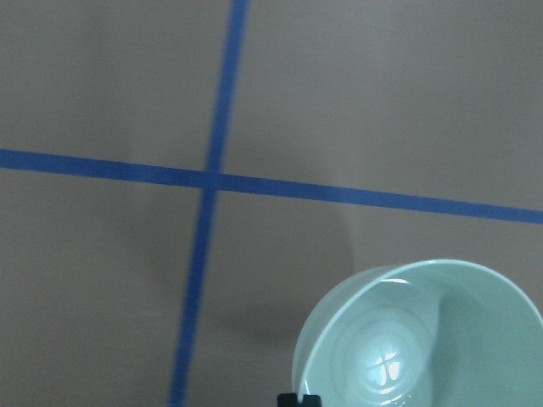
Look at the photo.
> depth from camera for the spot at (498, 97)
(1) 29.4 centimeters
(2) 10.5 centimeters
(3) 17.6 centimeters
1
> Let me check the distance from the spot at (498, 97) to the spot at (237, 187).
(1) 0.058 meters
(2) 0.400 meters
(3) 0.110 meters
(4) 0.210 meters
4
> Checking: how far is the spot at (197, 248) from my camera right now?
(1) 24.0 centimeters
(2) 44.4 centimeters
1
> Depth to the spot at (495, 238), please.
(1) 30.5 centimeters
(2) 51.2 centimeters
1
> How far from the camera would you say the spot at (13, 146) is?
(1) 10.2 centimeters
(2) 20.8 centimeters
2
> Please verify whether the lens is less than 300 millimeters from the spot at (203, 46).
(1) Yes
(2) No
1
